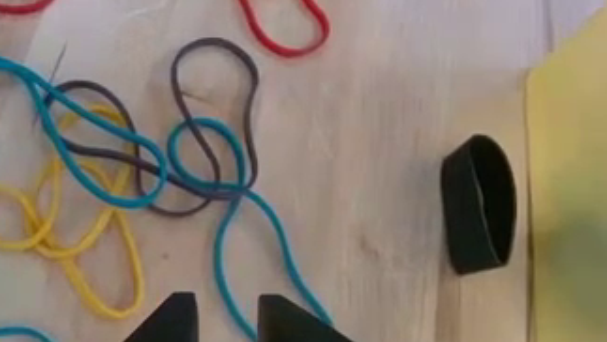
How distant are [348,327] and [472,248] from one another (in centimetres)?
6.1

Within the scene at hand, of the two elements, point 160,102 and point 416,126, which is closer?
point 160,102

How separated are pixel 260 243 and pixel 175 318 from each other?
0.135 m

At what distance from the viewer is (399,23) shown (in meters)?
0.302

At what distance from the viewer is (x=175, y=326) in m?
0.086

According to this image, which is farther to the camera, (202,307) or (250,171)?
(250,171)

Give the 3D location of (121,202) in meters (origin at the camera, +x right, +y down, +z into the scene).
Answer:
(-0.061, 0.010, 0.200)

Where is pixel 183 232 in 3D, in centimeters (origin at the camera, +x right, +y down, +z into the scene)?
(-4.2, 2.1, 21.1)

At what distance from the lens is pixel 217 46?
0.815 ft

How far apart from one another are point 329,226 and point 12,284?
0.119 m

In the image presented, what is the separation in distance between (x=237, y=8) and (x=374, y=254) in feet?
0.377

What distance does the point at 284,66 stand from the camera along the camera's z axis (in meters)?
0.260

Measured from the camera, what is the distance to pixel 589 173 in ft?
0.884

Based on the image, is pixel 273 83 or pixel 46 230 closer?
pixel 46 230

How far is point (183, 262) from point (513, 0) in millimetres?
233

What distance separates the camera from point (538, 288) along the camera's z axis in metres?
0.276

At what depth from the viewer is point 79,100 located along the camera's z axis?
21.1 cm

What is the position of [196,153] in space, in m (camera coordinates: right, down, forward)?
(-0.040, -0.007, 0.225)

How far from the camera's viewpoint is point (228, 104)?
24.0cm

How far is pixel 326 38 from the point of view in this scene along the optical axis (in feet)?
0.903

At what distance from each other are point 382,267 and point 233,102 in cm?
8.6

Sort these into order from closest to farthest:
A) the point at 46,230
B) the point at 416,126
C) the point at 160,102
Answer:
the point at 46,230 → the point at 160,102 → the point at 416,126

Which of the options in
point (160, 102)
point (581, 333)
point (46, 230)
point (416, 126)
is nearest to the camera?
point (46, 230)
